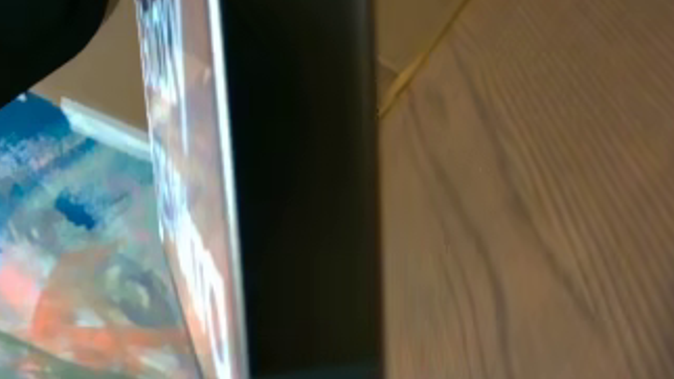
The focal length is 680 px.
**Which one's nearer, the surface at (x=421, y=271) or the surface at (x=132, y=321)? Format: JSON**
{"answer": "surface at (x=421, y=271)"}

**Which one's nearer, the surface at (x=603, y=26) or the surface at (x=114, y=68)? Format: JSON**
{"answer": "surface at (x=603, y=26)"}

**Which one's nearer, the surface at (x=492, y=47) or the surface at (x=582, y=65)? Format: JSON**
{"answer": "surface at (x=582, y=65)"}

